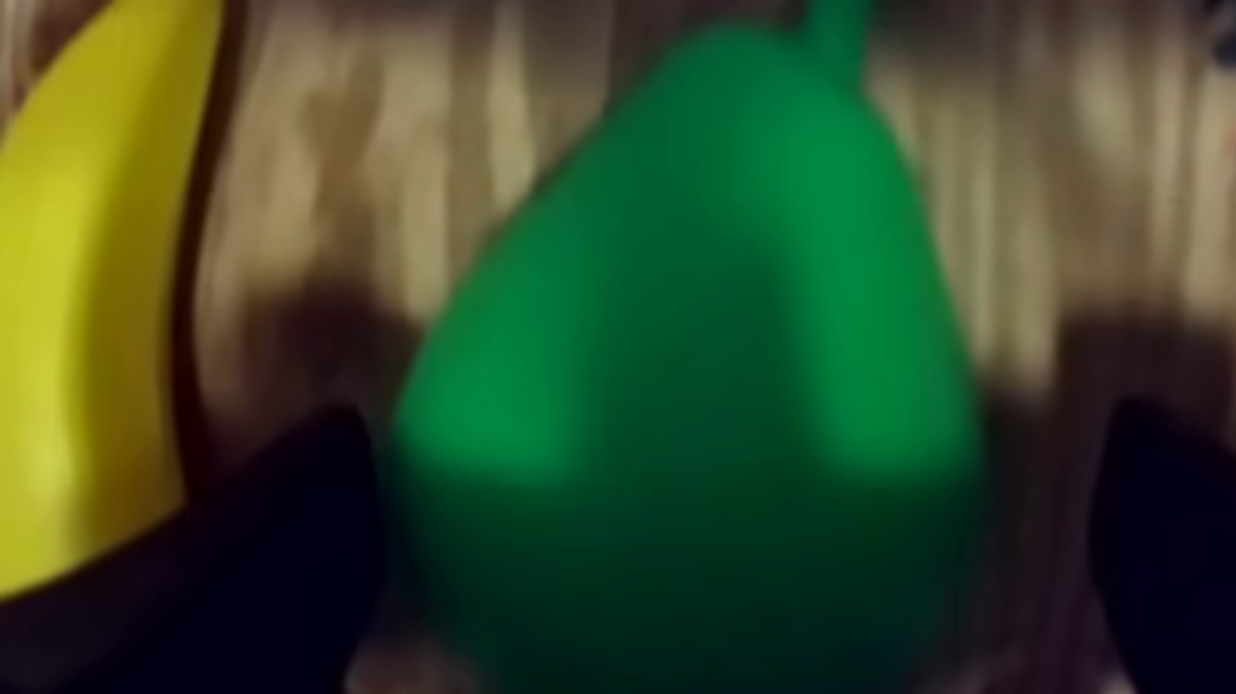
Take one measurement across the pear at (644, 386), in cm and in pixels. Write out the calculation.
True size ~ 6.1 cm
Endpoints: (393, 444), (954, 315)
Size in pixels = sqrt((954 - 393)**2 + (444 - 315)**2) = 576 px
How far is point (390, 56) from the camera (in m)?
0.157
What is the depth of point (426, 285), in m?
0.159
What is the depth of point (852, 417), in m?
0.115
